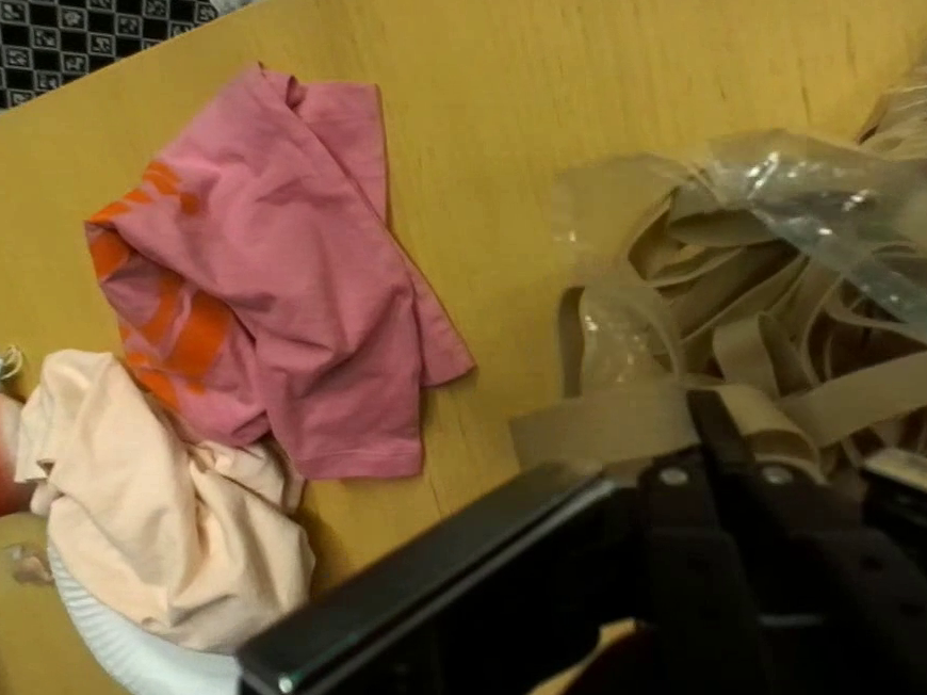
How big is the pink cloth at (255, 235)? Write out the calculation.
True size ≈ 20.9 cm
Edge pixels: (209, 104), (340, 477)
Apparent size = sqrt((340 - 209)^2 + (477 - 104)^2) = 395 px
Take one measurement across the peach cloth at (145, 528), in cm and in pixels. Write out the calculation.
True size ≈ 10.8 cm
Edge pixels: (102, 602), (198, 441)
Apparent size = sqrt((198 - 102)^2 + (602 - 441)^2) = 187 px
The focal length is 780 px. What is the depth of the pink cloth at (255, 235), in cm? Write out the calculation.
Distance from the camera = focal length * true size / apparent size = 780 * 20.9 / 395 = 41.3 cm
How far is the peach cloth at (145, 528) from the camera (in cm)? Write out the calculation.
Distance from the camera = focal length * true size / apparent size = 780 * 10.8 / 187 = 45.0 cm
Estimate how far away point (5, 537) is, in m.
0.601
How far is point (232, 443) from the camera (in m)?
0.444
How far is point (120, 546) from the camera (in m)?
0.439
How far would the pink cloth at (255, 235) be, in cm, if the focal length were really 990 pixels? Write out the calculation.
Distance from the camera = focal length * true size / apparent size = 990 * 20.9 / 395 = 52.4 cm
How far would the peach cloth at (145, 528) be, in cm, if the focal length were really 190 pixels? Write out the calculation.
Distance from the camera = focal length * true size / apparent size = 190 * 10.8 / 187 = 11.0 cm
